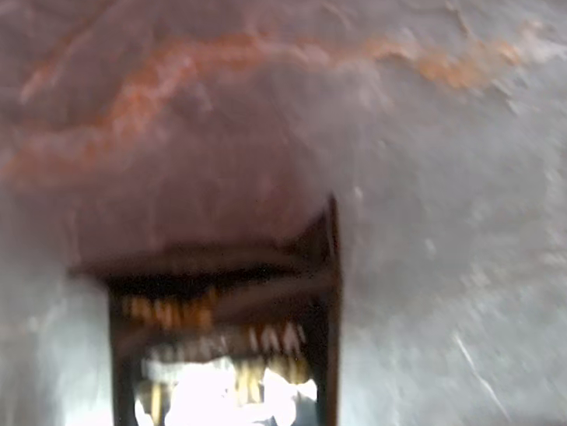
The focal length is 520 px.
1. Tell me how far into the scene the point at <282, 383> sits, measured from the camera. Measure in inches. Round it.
4 in
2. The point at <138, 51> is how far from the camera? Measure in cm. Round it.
9 cm
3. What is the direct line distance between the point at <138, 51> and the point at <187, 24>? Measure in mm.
10 mm
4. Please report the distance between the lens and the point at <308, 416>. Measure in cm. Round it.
10 cm
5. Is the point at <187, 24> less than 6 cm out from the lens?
Nope
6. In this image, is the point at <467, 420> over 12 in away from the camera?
Nope
